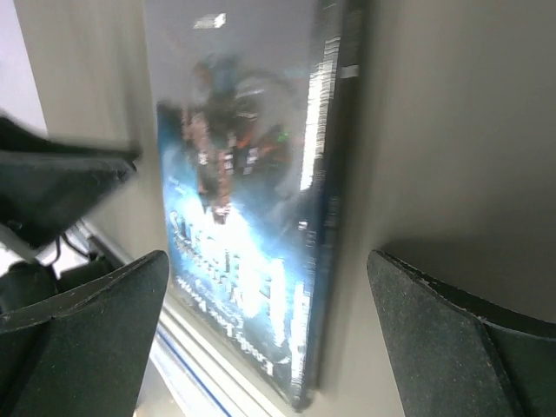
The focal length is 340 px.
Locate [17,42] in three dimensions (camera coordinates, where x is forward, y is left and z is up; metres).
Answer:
(0.575, 0.444, 0.289)

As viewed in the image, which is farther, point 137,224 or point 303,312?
point 137,224

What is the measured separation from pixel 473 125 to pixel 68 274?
1.632 ft

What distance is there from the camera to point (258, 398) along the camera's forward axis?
26.7cm

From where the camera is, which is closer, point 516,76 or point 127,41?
point 516,76

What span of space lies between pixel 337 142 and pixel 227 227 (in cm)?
9.0

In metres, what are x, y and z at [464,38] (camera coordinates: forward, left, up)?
(0.099, -0.055, 0.051)

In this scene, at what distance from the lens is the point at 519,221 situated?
101 millimetres

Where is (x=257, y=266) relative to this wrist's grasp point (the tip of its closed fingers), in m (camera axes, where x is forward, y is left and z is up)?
(0.037, 0.007, -0.010)

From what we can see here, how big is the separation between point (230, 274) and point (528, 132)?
16.6 cm

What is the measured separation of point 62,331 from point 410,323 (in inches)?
3.78

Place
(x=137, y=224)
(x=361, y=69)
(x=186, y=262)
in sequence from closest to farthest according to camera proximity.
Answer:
(x=361, y=69), (x=186, y=262), (x=137, y=224)

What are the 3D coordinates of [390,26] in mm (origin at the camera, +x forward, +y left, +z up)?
(113, -38, 62)

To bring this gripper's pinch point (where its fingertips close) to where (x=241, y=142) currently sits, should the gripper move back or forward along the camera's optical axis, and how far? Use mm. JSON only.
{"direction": "forward", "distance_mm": 20}

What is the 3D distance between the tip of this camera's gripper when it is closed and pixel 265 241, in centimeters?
2.6

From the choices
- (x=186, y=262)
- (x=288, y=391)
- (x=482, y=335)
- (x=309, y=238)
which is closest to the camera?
(x=482, y=335)

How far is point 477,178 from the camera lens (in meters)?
0.107

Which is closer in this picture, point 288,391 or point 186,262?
point 288,391

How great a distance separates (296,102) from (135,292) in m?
0.093

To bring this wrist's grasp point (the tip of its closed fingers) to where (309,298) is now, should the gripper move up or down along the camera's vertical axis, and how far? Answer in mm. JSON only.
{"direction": "down", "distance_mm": 22}

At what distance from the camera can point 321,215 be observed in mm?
145

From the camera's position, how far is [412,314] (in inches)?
4.16

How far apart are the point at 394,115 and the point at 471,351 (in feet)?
0.263

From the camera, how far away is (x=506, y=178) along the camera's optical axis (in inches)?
3.97

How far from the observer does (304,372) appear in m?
0.188

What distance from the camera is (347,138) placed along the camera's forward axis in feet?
0.454

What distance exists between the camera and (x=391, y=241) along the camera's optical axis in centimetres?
13.7
